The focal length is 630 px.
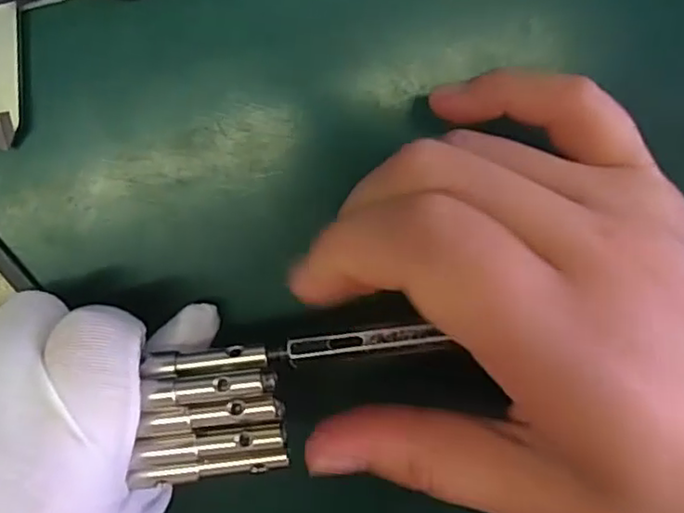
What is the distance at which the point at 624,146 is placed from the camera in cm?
15.9

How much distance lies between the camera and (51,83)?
191 millimetres

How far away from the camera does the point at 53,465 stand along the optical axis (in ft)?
0.45

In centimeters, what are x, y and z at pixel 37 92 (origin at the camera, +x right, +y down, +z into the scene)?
(-10.1, -5.4, 18.9)

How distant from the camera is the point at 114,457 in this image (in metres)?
0.15

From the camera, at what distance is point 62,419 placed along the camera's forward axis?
0.460ft

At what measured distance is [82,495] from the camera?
14.3 cm

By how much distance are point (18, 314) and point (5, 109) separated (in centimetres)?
6.9

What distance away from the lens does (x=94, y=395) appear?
0.14 m

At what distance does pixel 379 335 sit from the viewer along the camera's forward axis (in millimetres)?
163

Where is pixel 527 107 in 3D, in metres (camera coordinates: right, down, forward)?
(0.044, -0.038, 0.161)

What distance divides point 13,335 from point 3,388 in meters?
0.01

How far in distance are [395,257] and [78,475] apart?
8.6cm

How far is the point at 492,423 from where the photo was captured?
0.531ft

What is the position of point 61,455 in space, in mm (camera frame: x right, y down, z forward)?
(-63, 43, 139)

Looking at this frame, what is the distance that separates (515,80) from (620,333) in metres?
0.07
